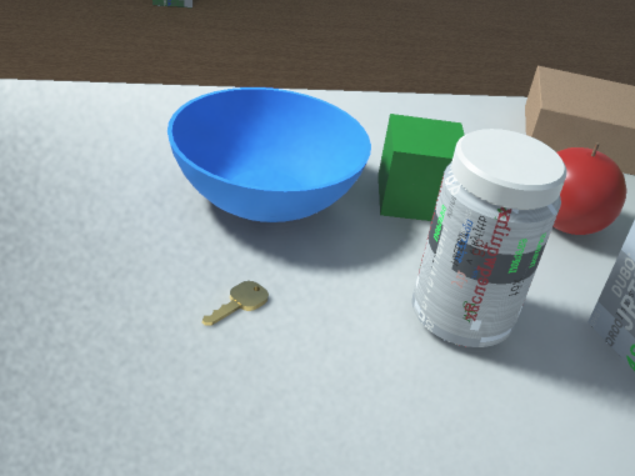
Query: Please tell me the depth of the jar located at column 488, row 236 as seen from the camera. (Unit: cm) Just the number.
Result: 37.3
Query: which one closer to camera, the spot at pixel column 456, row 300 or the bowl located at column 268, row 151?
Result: spot at pixel column 456, row 300
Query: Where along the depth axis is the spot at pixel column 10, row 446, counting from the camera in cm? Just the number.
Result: 34.5
